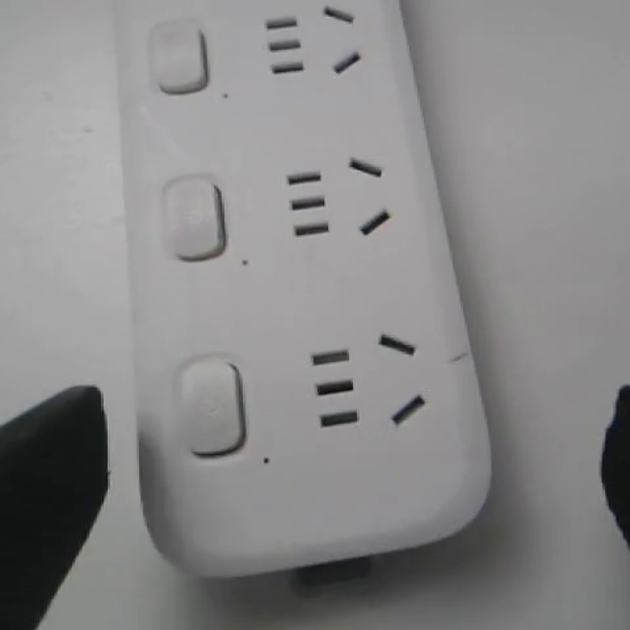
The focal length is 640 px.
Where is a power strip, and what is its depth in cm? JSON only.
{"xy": [314, 429], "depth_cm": 12.1}
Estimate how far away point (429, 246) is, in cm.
13.2
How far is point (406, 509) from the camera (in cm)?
11.8
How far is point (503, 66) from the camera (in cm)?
18.4
